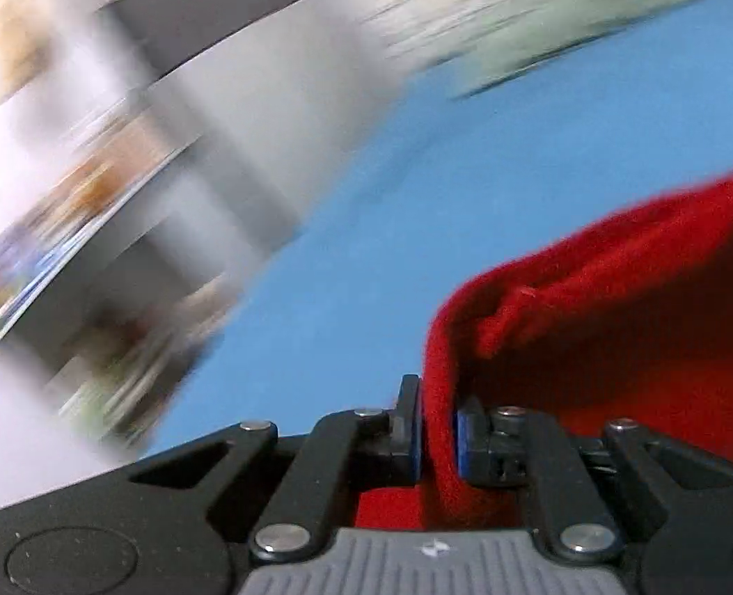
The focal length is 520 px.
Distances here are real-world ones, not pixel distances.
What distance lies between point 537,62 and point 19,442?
4.863ft

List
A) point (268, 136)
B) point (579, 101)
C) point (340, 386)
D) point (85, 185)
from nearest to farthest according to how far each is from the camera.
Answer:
1. point (340, 386)
2. point (579, 101)
3. point (85, 185)
4. point (268, 136)

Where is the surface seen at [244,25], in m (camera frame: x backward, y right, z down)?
(-1.392, -0.392, -0.812)

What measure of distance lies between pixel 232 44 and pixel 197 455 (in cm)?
150.8

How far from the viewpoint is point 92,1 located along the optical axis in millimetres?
1033

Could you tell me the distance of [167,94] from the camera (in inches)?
45.21

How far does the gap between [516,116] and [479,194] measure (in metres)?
0.240

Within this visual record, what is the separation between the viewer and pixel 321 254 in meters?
0.861

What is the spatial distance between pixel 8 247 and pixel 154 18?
68.9 cm

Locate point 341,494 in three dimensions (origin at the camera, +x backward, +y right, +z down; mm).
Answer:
(-72, -4, 29)

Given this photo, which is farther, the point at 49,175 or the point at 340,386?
the point at 49,175

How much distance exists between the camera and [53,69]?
1103 mm

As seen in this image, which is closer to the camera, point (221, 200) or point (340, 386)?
point (340, 386)

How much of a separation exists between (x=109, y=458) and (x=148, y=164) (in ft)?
2.324

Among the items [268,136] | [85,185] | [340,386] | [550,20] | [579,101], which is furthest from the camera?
[268,136]

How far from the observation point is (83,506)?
0.203 ft

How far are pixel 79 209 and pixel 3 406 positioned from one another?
1.700 feet

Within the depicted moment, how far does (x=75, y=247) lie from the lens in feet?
3.383

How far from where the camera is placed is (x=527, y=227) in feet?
1.748

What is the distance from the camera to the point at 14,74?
96.8cm

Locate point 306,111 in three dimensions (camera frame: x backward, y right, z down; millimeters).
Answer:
(-1518, -194, -565)

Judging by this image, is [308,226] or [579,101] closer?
[579,101]

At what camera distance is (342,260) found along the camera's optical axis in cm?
79.2
